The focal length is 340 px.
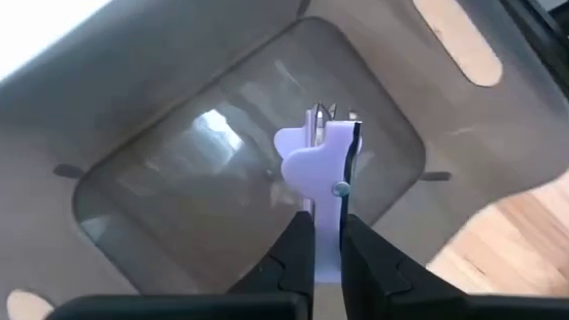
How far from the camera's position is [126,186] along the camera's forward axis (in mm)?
167

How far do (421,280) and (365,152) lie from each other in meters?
0.138

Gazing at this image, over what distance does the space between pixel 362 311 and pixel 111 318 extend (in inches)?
2.06

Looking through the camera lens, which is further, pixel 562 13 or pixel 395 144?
pixel 562 13

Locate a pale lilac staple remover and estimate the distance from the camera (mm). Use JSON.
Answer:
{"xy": [320, 162], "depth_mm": 103}

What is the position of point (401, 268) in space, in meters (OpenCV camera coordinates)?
(0.024, 0.022, 0.066)

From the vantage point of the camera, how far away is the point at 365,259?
0.070 m

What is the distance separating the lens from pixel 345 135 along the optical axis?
0.103 m

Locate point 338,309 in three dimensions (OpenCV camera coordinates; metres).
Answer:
(0.026, 0.071, 0.158)

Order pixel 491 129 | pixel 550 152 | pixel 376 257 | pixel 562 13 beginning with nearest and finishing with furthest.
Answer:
pixel 376 257, pixel 550 152, pixel 491 129, pixel 562 13

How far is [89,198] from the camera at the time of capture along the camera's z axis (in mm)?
163

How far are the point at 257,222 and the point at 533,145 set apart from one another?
0.443ft

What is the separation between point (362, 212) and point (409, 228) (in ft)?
0.101

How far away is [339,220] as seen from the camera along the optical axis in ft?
0.319

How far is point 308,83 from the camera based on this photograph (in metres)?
0.192

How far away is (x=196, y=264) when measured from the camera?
0.560 ft

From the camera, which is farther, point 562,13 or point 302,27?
point 562,13

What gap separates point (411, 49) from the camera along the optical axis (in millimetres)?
173
